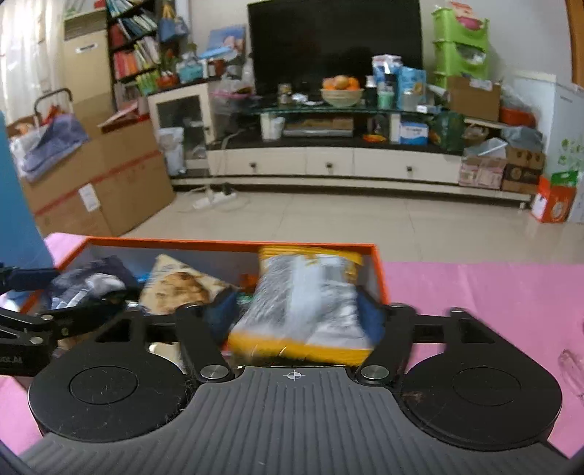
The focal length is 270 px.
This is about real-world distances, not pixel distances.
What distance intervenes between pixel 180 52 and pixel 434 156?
1874 millimetres

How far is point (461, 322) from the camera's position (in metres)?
0.075

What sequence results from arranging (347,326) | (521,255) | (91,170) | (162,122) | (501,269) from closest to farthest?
(347,326), (501,269), (521,255), (91,170), (162,122)

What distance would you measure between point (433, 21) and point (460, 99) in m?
0.664

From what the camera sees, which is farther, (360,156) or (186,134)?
(186,134)

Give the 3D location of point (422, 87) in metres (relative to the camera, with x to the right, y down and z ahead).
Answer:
(0.640, -0.723, 1.164)

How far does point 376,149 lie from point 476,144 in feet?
1.874

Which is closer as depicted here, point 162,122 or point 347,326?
point 347,326

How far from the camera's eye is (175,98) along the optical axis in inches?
56.06

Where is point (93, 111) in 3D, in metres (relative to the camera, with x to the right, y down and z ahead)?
(-1.646, -0.929, 1.564)

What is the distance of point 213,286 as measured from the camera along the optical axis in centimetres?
17.8

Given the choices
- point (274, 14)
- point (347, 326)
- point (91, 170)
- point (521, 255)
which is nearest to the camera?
point (347, 326)

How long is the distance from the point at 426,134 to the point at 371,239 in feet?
2.005

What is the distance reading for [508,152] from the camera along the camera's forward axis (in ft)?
3.453

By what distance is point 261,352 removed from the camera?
98mm

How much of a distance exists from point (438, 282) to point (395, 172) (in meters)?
1.104

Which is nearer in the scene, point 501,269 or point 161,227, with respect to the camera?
point 501,269

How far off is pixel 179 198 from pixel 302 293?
1611 mm

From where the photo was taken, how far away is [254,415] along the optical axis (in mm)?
43

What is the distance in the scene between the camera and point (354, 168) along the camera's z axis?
1.327 metres

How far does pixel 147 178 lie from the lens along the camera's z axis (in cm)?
134.7

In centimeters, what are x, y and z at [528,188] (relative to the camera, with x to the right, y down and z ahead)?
(128.4, -22.0, 110.1)

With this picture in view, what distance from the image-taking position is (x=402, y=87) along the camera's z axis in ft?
3.837
